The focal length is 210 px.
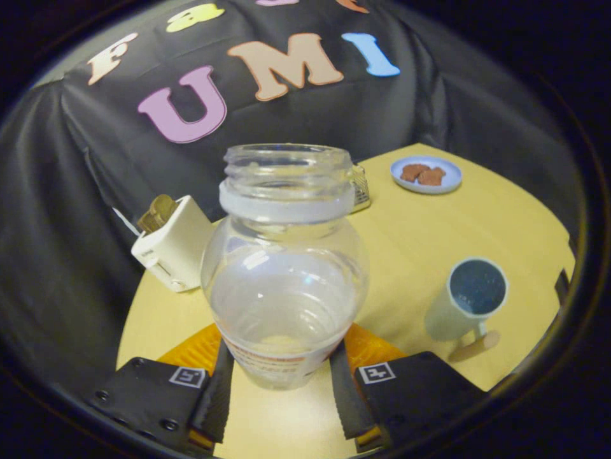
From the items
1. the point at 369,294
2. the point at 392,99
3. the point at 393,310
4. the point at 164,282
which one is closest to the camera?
the point at 393,310

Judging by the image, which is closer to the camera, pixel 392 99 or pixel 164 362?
pixel 164 362

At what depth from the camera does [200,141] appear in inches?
23.48

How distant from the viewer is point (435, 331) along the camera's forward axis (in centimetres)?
19.1

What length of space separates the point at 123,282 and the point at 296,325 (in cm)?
85.0

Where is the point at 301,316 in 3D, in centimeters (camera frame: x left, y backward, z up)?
(0.1, -6.7, -3.5)

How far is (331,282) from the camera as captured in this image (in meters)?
0.070

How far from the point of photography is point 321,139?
700 millimetres

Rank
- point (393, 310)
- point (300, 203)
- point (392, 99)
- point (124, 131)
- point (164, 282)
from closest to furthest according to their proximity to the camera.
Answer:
point (300, 203)
point (393, 310)
point (164, 282)
point (124, 131)
point (392, 99)

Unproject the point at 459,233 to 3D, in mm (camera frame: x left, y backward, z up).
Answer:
(-294, -316, -4)

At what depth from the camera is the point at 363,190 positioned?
43.1 cm

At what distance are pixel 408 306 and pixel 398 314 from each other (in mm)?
21

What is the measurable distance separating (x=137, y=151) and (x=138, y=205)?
0.254m

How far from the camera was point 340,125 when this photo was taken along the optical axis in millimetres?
683

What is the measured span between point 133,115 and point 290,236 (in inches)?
33.76

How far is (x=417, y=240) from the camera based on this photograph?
1.118ft

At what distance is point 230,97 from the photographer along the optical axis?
0.533 m

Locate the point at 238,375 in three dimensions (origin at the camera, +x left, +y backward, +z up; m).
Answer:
(0.088, -0.214, -0.236)

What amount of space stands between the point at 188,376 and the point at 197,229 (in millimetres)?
416

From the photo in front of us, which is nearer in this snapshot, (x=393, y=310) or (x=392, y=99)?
(x=393, y=310)

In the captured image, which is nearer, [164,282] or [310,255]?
[310,255]

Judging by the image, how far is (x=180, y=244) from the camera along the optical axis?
13.23 inches

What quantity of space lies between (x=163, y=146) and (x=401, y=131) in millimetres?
934
